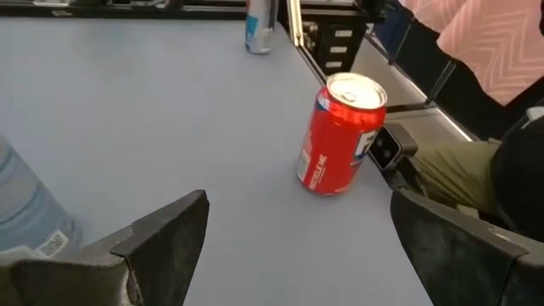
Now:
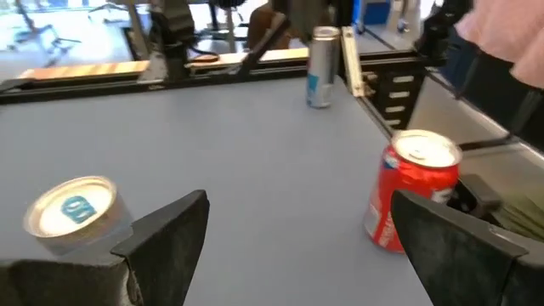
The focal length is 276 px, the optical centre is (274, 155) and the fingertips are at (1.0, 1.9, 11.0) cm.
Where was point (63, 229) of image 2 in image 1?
out of view
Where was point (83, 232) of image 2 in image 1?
out of view
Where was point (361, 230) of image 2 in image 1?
[293, 175]
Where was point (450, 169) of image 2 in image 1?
[377, 111]
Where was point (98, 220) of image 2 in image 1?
out of view
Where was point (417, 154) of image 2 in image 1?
[349, 96]
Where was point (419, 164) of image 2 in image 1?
[350, 105]
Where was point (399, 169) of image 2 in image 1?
[330, 110]
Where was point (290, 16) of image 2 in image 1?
out of view
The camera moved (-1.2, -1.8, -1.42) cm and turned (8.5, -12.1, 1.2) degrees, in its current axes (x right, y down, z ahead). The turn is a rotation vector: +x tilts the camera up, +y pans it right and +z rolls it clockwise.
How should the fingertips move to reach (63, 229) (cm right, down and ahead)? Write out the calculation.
Same point in image 1: out of view, so can't triangulate
Depth by eye ≈ 17.4 cm
Right of the camera ≈ -13.5 cm
Down from the camera ≈ 4.8 cm
Offset = (right, down, depth) − fingertips = (-13.5, 4.8, 17.4) − (1.0, 1.9, 11.0) = (-14.5, 2.9, 6.4) cm
Is that point where the fingertips would close? no
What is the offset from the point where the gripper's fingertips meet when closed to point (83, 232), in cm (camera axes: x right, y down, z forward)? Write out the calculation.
Same point in image 1: out of view, so can't triangulate
Depth by eye ≈ 17.5 cm
Right of the camera ≈ -12.3 cm
Down from the camera ≈ 4.9 cm
Offset = (right, down, depth) − fingertips = (-12.3, 4.9, 17.5) − (1.0, 1.9, 11.0) = (-13.3, 3.0, 6.5) cm
Is that point where the fingertips would close? no
